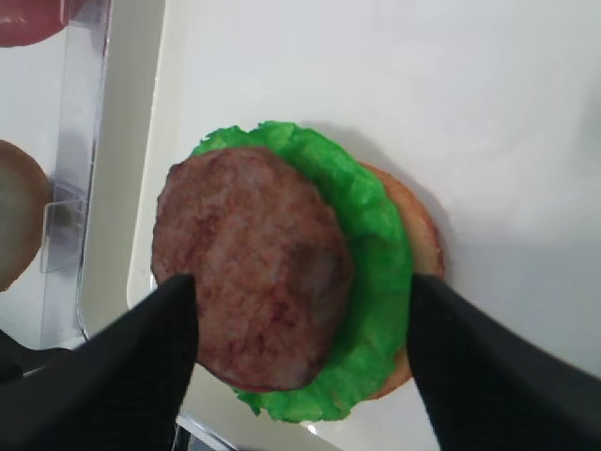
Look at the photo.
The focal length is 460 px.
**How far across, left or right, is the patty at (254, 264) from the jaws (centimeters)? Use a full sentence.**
Compared with the fingertips, the patty at (254, 264) sits off to the side by 1.6 cm to the left.

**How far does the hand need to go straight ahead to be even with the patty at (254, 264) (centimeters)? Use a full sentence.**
Along the gripper's pointing direction, the patty at (254, 264) lies ahead of the fingertips by 3.9 cm.

